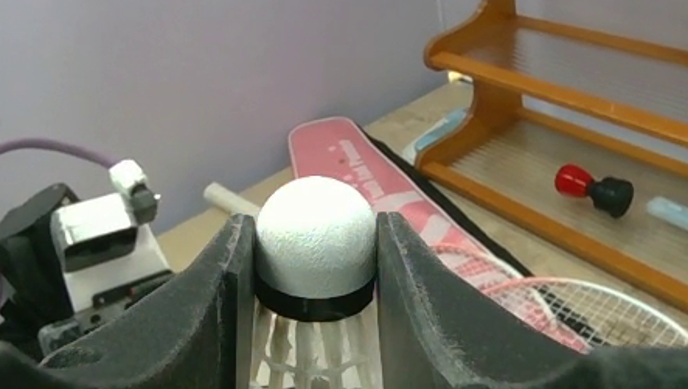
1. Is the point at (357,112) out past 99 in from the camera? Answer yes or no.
No
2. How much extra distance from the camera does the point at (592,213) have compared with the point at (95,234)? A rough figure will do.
It's 15 in deeper.
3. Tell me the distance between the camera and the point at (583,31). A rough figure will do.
31 in or so.
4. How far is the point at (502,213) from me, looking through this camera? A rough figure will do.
Looks like 30 in.
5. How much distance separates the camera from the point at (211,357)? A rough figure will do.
About 3 in from the camera.
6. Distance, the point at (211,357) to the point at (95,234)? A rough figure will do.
~12 in
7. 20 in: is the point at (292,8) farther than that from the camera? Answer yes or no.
Yes
